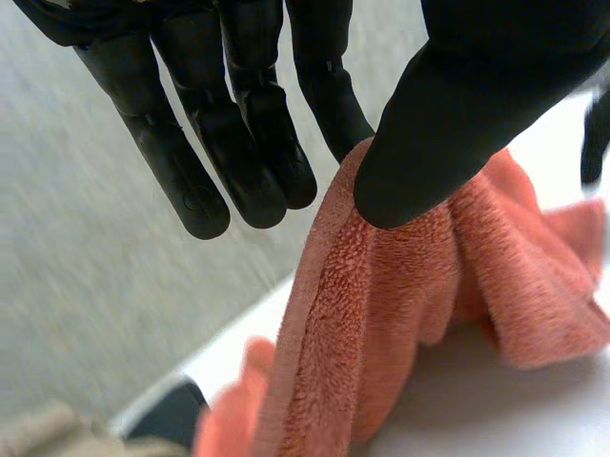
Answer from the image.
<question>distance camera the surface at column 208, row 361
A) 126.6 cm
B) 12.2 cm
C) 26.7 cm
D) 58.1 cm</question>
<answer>D</answer>
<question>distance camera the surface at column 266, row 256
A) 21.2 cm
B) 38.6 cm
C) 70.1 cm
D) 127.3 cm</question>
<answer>C</answer>
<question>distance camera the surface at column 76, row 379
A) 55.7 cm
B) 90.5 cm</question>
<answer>A</answer>
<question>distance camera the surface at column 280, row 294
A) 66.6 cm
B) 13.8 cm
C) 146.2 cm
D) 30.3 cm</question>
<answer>A</answer>
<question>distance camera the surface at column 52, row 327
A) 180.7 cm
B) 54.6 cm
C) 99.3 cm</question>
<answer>B</answer>
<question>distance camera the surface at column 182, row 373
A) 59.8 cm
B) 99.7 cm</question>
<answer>A</answer>
